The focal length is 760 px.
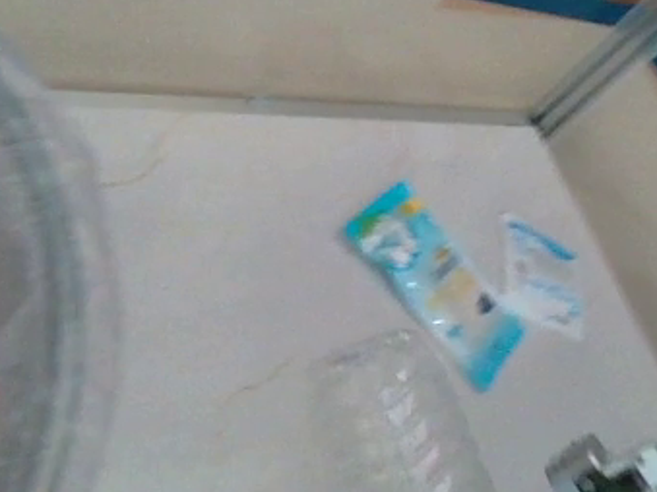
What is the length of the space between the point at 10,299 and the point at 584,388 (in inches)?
22.68

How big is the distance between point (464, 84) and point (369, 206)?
0.217 metres

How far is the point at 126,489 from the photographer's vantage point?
441 millimetres

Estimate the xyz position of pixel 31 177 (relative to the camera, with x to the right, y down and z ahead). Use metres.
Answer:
(-0.072, -0.017, 0.194)

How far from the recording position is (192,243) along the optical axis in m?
0.549

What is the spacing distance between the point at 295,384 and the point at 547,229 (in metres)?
0.353

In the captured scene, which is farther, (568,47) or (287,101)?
(568,47)

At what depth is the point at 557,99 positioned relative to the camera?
0.862 meters

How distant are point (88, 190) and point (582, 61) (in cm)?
55.4

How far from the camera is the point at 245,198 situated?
591 millimetres

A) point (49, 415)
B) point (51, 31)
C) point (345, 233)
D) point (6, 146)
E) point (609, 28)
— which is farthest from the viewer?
point (609, 28)

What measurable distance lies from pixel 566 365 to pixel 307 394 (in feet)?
0.881

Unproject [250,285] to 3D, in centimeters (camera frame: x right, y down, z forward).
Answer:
(-5.4, 2.9, 55.3)

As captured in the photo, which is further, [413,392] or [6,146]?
[413,392]

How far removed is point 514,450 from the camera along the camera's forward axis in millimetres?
590

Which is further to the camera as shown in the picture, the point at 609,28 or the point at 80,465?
the point at 609,28

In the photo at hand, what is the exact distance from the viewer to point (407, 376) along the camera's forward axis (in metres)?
0.344

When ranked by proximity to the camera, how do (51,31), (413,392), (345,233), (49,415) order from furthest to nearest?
(345,233), (51,31), (413,392), (49,415)

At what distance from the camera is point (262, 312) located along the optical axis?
1.791ft

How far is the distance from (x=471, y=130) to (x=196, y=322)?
1.278 ft

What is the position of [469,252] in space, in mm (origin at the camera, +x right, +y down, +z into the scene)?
(127, 6, 676)

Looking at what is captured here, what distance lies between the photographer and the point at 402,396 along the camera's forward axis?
13.33 inches

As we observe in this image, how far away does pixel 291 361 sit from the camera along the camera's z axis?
53.6cm
